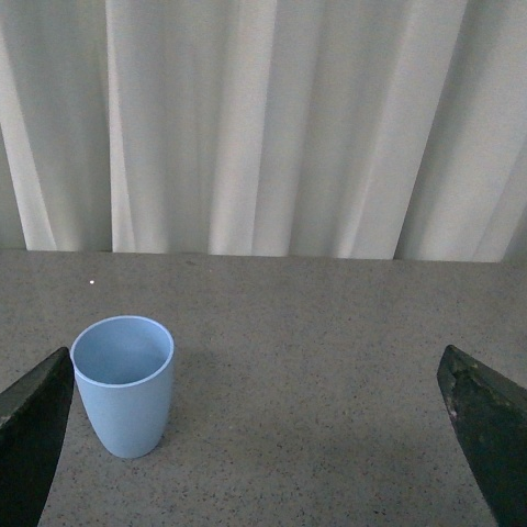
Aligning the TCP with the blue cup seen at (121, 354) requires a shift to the left.
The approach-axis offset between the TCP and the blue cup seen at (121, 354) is 22 centimeters.
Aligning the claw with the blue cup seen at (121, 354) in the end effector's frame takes 9 centimeters left and 19 centimeters down.
